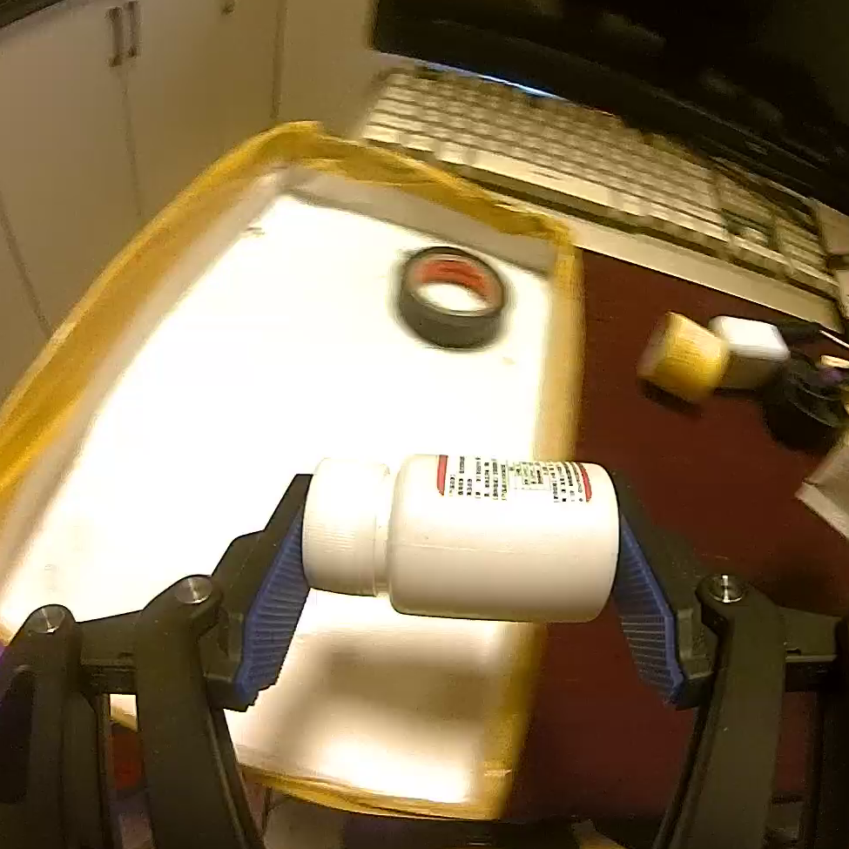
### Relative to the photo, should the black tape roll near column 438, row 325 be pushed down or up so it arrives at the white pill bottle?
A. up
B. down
B

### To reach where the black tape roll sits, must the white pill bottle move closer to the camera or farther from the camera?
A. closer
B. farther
B

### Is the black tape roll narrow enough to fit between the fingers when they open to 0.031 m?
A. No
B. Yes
A

